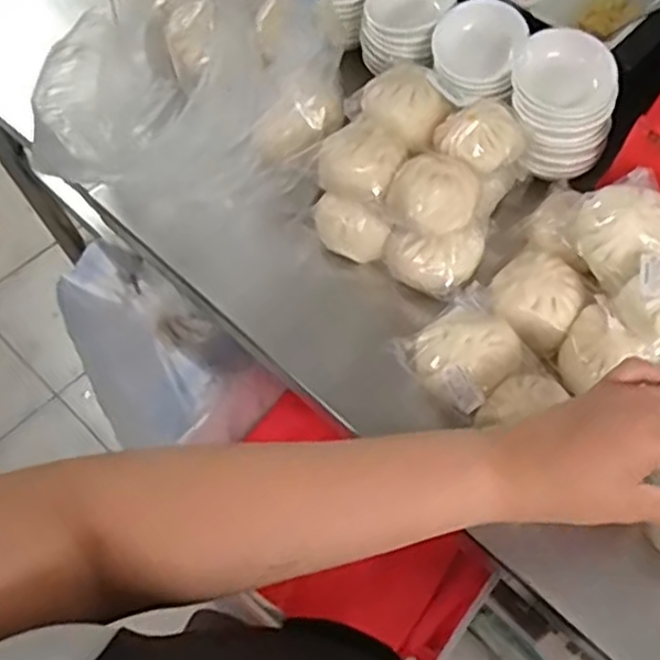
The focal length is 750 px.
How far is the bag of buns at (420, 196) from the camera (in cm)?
53.4
